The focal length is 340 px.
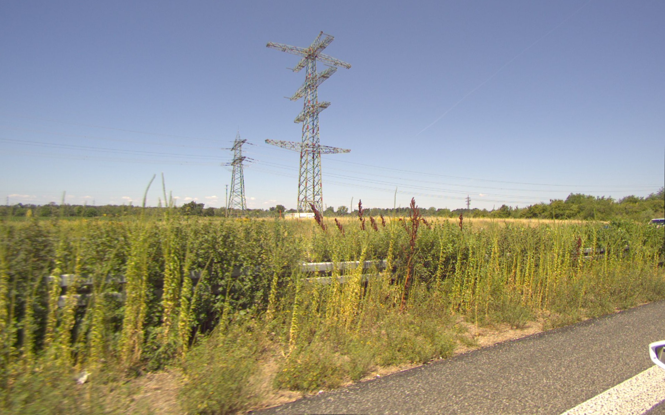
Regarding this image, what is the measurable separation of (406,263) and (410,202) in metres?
0.83

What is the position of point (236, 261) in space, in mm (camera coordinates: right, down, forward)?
(-1149, 572, 3967)

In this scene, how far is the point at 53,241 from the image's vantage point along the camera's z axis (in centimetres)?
316

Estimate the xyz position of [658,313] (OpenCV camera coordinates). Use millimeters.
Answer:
(4951, 1524, 5224)

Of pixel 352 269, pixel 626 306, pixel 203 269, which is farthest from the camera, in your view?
pixel 626 306

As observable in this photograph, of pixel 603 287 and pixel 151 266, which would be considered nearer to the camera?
pixel 151 266

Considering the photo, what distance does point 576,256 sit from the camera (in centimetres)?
771

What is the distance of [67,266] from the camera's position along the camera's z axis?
3483mm

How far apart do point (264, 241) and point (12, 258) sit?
7.86ft

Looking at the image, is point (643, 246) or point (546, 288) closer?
point (546, 288)

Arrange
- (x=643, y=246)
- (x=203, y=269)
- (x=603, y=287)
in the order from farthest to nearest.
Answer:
(x=643, y=246) → (x=603, y=287) → (x=203, y=269)

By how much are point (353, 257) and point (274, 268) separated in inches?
38.2

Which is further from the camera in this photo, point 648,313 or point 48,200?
point 648,313

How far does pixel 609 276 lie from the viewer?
6.58 metres

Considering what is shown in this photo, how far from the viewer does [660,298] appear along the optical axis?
6.14 metres

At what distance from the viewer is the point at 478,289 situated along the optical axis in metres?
5.29

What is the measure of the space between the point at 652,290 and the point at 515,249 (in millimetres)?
3311

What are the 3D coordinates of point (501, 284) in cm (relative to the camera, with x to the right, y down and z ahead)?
(276, 119, 567)

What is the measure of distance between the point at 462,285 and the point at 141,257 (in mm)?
4381

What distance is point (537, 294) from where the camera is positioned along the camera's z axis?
212 inches

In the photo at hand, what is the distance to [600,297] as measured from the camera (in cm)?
551

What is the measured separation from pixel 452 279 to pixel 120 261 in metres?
4.39

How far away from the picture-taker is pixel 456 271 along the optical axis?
5298 mm
